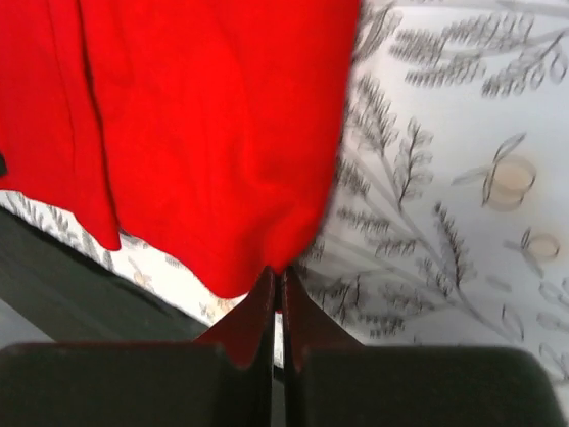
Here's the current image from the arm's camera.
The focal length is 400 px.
- How far from the camera would you say the point at <552, 173> is (inches)? Round it. Number only.
= 4
- Checking: how far is the point at <47, 227> from the point at <190, 325> (inches)? Round it. Number only.
= 5
- How much extra depth does the point at <47, 227> have over the point at <354, 80> (inches)? Round it. Number only.
= 6
- I'm wondering how far the point at <354, 80> is from the point at <48, 32>. In inches, please. Round it. Number only.
= 5
- Could you check which is nearer to the camera, the point at <48, 32> or the point at <190, 325>?
= point at <48, 32>
- From the camera, how far is the point at <173, 282> (inches)? Round it. Number only.
= 8
- For this image, determine the depth of the point at <405, 195>. In inches, please. Round it. Number only.
= 5
